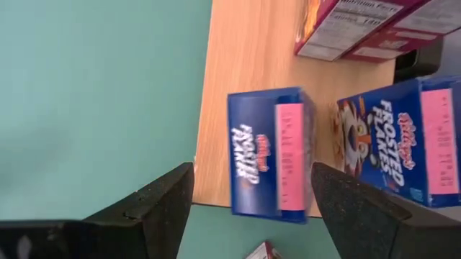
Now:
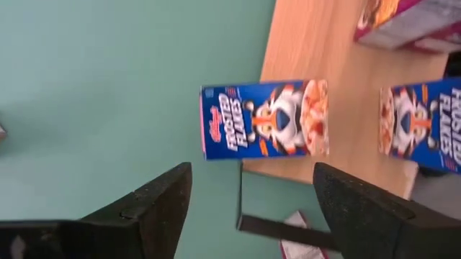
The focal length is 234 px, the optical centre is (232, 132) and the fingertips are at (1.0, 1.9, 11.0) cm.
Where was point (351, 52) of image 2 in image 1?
[292, 67]
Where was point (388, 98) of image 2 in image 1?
[336, 112]
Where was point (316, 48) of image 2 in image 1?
[256, 66]
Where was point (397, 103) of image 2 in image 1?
[343, 118]
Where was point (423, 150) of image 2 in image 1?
[368, 169]
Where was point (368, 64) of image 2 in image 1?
[313, 78]
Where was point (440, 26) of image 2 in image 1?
[365, 34]
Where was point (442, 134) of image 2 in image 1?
[380, 151]
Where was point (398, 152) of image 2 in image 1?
[350, 171]
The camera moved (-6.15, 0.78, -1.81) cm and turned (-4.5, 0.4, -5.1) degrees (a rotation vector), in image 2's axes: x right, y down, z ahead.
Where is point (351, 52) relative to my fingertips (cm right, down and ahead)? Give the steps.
In image 1: (292, 67)
Lens distortion: small
With the camera's turn undone = (292, 67) rotated by (4.5, -0.4, 5.1) degrees = (298, 53)
Shift in x = 298 - 351 = -53 px
Pixels from centre = 298 - 232 = 66 px
Depth = (focal length · move right - pixels from centre · move ahead) / shift = (234 · (-6.15) - 66 · (-1.81)) / (-53) = (-1439.1 - (-119.46)) / (-53) = -1319.64 / (-53) = 24.9 cm
Right of the camera ≈ 12.8 cm
Down from the camera ≈ -8.6 cm
Offset = (right, down, depth) - fingertips = (12.8, -8.6, 24.9) - (1.0, 1.9, 11.0) = (11.8, -10.5, 13.9) cm
Would closing now pinch that exact spot? no
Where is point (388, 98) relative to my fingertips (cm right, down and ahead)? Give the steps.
In image 1: (336, 112)
Lens distortion: small
With the camera's turn undone = (336, 112) rotated by (4.5, -0.4, 5.1) degrees = (337, 103)
Shift in x = 337 - 388 = -51 px
Pixels from centre = 337 - 232 = 105 px
Depth = (focal length · move right - pixels from centre · move ahead) / shift = (234 · (-6.15) - 105 · (-1.81)) / (-51) = (-1439.1 - (-190.05)) / (-51) = -1249.05 / (-51) = 24.5 cm
Right of the camera ≈ 16.5 cm
Down from the camera ≈ -3.6 cm
Offset = (right, down, depth) - fingertips = (16.5, -3.6, 24.5) - (1.0, 1.9, 11.0) = (15.5, -5.5, 13.5) cm
Would closing now pinch that exact spot? no
